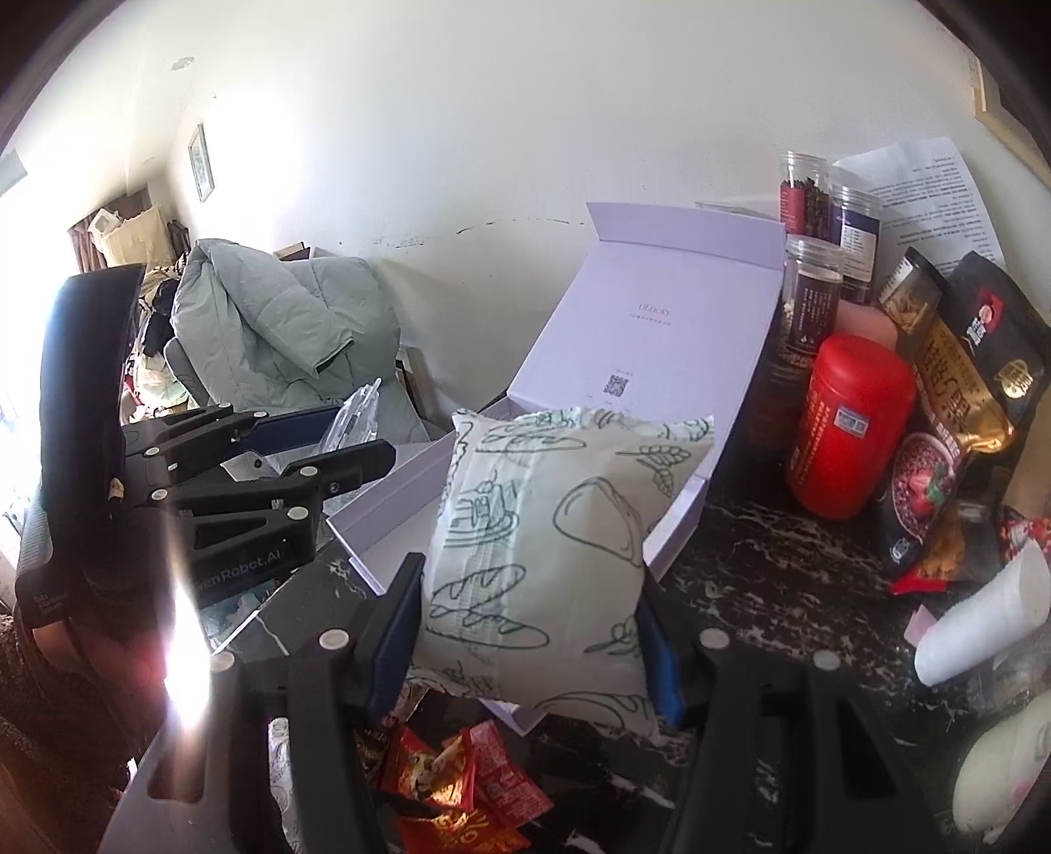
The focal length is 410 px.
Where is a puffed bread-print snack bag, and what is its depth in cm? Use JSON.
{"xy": [545, 557], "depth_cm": 8.8}
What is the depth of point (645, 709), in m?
0.080
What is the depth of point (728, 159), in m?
0.340
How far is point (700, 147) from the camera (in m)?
0.350
